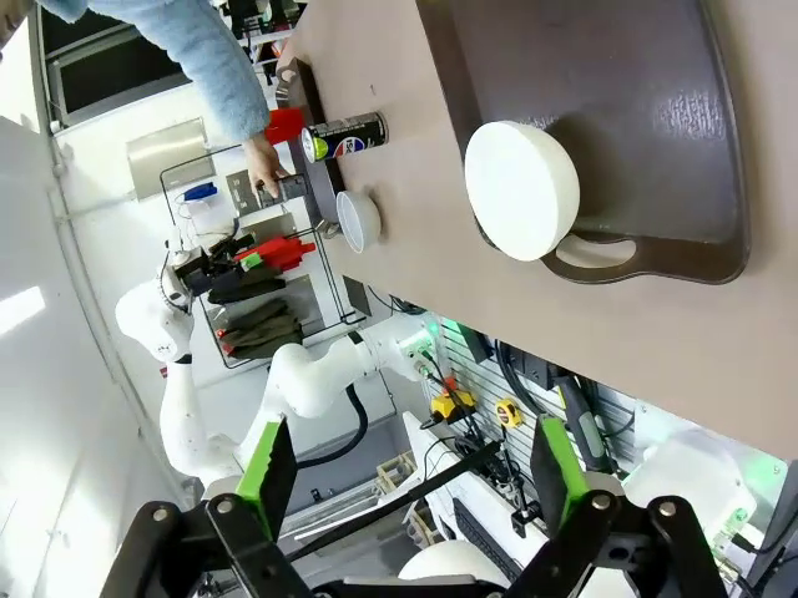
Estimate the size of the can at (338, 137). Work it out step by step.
Real size ≈ 11.9 cm
Edges: (303, 146), (386, 127)
Size in the image = √((386 − 303)² + (146 − 127)²) = 85 px
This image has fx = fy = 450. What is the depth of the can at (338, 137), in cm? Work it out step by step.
Distance from the camera = focal length × real size / size in the image = 450 × 11.9 / 85 = 63.0 cm
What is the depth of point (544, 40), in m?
0.30
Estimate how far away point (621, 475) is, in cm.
60.6
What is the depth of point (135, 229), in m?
3.19
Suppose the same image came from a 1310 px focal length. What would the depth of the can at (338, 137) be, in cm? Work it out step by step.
Distance from the camera = focal length × real size / size in the image = 1310 × 11.9 / 85 = 183.4 cm
